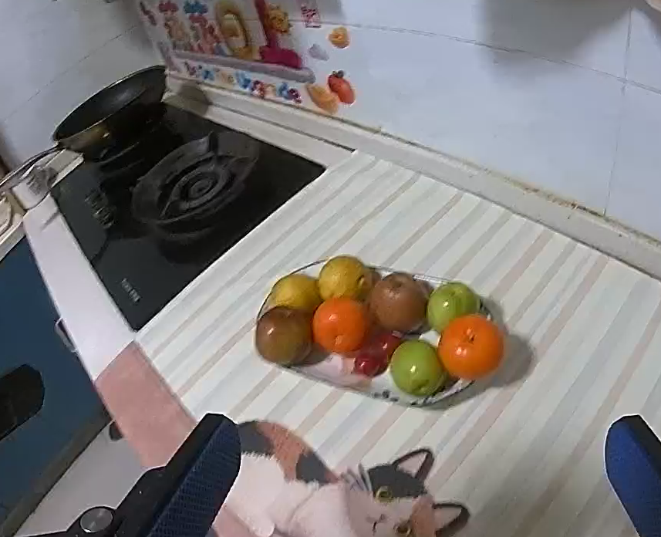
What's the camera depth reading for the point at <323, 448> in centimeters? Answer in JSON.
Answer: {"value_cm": 47.3}
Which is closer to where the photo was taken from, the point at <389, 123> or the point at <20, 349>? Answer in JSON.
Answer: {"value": "point at <389, 123>"}
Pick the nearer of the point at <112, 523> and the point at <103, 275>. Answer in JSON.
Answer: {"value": "point at <112, 523>"}
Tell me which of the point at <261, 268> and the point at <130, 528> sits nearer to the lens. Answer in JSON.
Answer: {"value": "point at <130, 528>"}
